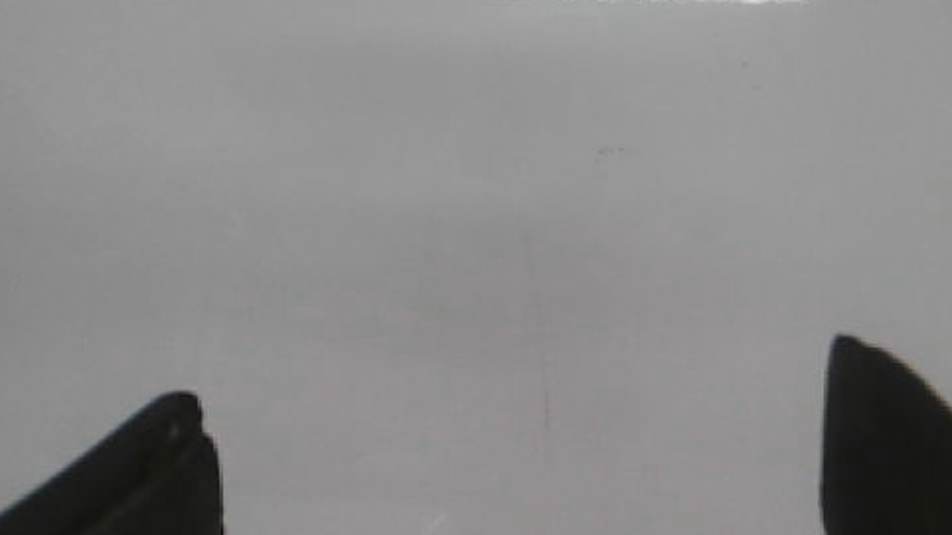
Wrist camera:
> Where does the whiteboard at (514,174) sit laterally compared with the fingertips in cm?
0.2 centimeters to the left
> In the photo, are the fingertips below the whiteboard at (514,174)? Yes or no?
Yes
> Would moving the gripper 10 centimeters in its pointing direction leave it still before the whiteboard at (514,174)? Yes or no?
Yes
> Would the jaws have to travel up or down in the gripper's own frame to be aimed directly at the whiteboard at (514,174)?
Down
